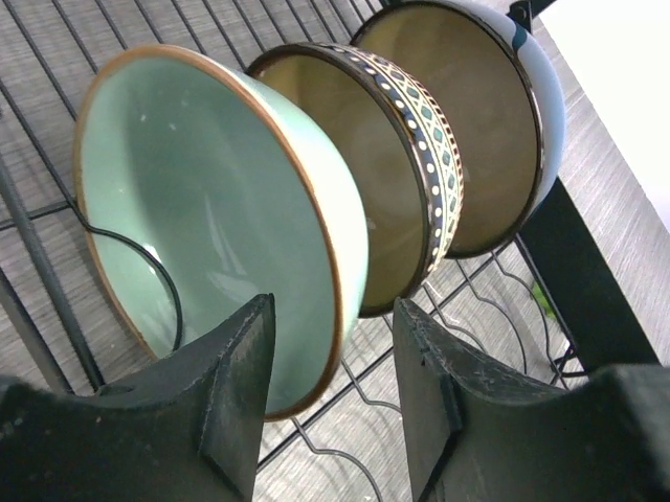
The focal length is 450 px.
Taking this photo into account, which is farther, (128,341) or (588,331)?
(588,331)

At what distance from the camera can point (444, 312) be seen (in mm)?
277

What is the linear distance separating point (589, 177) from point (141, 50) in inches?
18.30

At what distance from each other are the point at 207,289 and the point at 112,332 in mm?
43

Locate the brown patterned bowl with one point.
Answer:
(400, 178)

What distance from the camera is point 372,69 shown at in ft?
0.476

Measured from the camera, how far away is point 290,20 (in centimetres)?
29.0

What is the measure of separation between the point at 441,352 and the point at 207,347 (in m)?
0.050

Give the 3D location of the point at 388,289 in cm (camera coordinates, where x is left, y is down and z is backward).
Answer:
(-2.0, 1.4, -17.1)

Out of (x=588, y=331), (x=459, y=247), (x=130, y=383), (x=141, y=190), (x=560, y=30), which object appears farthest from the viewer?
(x=560, y=30)

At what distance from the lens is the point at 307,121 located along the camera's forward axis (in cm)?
12.5

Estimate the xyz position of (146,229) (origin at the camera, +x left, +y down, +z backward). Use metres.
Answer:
(0.074, -0.008, -0.177)

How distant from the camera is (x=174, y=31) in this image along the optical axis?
241 millimetres

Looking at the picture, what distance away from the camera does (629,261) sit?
45.5 cm

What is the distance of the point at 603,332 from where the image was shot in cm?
30.2

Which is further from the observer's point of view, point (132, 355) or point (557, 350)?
point (557, 350)

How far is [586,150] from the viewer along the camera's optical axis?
0.476m

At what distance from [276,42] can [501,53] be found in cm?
15.6
